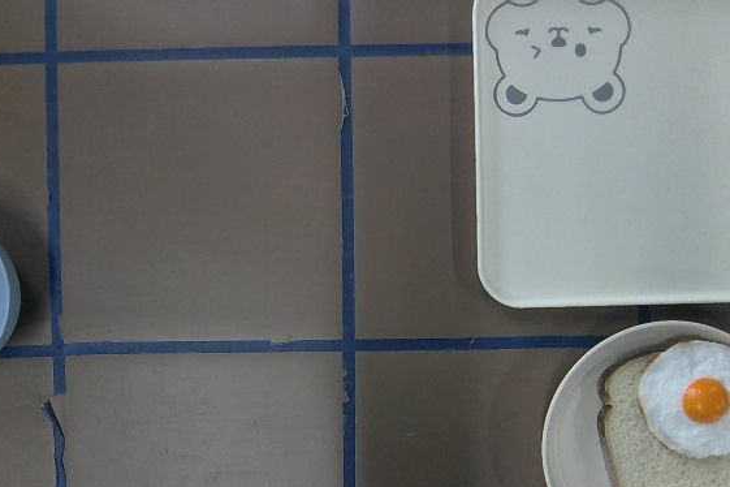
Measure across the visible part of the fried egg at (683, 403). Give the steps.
True size ≈ 8.2 cm
Edge pixels: (683, 341), (683, 453)
Apparent size = 453 - 341 = 112 px
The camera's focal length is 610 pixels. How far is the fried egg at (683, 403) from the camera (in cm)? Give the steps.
Depth = focal length × true size / apparent size = 610 × 8.2 / 112 = 44.7 cm
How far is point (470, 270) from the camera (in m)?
0.489
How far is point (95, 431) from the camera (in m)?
0.503
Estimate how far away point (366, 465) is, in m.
0.501
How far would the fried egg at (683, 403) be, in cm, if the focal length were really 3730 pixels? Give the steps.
Depth = focal length × true size / apparent size = 3730 × 8.2 / 112 = 273.1 cm
